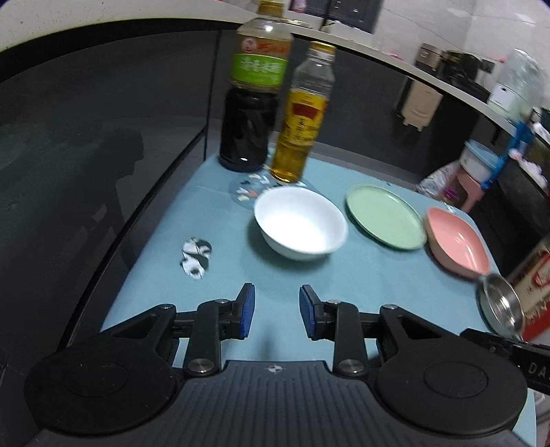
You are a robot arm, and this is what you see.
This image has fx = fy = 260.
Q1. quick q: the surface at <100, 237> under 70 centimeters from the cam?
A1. Yes.

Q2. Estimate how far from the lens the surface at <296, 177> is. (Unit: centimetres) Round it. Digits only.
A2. 38

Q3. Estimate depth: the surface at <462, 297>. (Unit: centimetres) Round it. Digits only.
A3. 29

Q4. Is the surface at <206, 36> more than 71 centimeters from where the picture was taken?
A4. No.

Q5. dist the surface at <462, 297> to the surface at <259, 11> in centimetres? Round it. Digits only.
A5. 47

